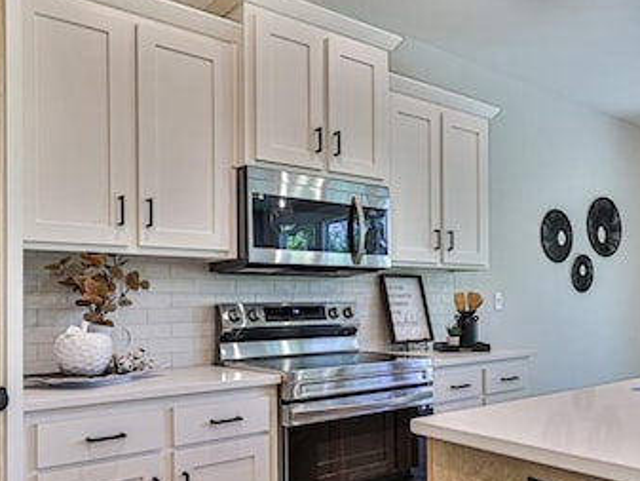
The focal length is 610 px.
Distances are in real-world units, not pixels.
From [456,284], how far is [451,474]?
2.59 metres

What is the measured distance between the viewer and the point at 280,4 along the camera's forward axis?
2704 millimetres

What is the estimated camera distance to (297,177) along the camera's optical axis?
271cm

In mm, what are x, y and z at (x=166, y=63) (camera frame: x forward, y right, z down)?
(2522, -559, -656)

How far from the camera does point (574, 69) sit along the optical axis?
400 cm

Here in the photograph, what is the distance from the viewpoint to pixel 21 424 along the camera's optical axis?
182cm

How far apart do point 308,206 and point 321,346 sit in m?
0.75

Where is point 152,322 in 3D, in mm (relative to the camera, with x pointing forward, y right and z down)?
(2655, -675, 349)

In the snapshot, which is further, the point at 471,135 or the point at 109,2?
the point at 471,135

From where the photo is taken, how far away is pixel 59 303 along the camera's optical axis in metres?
2.47

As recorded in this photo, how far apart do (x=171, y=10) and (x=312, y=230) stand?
991mm

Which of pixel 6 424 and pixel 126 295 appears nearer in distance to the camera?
pixel 6 424

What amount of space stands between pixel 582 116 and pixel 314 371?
135 inches

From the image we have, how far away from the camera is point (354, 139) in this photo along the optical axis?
9.56ft

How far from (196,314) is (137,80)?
3.17 ft

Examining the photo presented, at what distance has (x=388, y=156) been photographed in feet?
10.0

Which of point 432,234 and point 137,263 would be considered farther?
point 432,234

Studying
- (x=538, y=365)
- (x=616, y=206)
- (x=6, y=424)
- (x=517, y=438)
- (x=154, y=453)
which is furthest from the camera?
(x=616, y=206)

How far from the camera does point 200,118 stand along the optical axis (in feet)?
8.48

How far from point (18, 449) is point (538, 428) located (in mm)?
1425

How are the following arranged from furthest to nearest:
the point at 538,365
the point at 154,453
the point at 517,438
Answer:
the point at 538,365 > the point at 154,453 > the point at 517,438

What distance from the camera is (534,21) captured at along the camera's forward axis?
335cm

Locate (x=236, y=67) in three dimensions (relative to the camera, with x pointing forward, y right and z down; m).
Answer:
(2.66, -0.32, -0.69)
